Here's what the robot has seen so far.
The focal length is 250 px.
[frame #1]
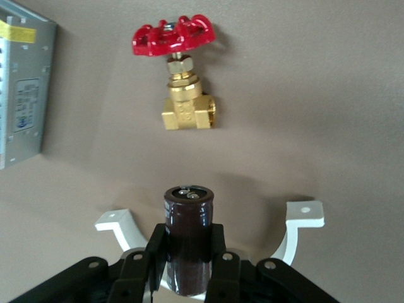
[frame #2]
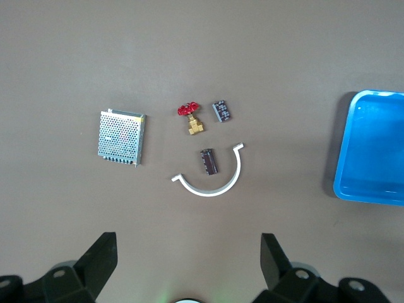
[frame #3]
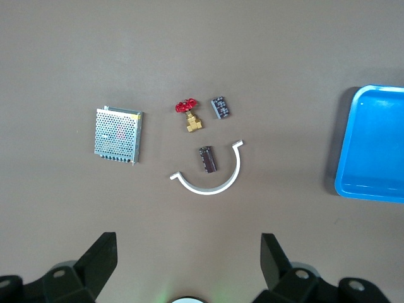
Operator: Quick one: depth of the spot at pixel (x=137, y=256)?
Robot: Roughly 68.7 cm from the viewpoint.
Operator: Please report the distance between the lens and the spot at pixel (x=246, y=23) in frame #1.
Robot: It's 16.1 cm away.
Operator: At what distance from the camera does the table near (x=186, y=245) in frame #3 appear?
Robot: Close to 67.1 cm.
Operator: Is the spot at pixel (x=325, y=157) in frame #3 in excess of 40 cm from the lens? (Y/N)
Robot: Y
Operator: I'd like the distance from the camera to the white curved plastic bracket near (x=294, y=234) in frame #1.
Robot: 17.9 cm or so.
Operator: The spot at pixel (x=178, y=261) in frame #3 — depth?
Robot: Its depth is about 68.3 cm.
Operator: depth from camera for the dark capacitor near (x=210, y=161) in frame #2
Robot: 60.5 cm from the camera.
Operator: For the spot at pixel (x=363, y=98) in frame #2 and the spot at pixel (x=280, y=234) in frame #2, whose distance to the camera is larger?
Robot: I'd go with the spot at pixel (x=280, y=234) in frame #2.
